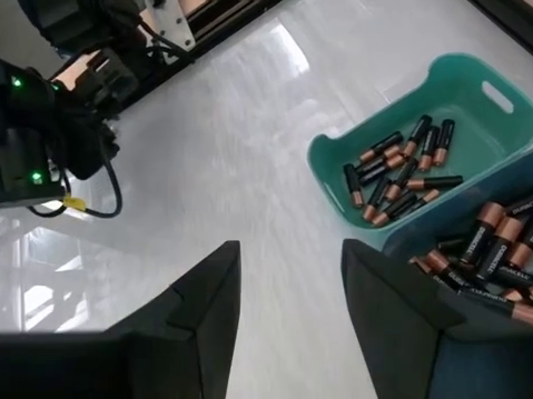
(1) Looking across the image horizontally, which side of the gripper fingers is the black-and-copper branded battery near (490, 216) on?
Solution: right
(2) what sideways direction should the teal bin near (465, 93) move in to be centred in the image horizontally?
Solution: left
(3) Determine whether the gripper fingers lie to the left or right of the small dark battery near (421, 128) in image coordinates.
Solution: left
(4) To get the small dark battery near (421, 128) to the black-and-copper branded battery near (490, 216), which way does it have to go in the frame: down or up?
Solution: down
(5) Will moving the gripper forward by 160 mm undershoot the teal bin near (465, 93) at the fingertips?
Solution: yes
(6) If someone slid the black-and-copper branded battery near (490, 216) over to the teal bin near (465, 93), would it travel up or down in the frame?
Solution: up
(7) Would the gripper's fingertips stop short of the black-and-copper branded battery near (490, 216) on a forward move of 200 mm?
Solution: no
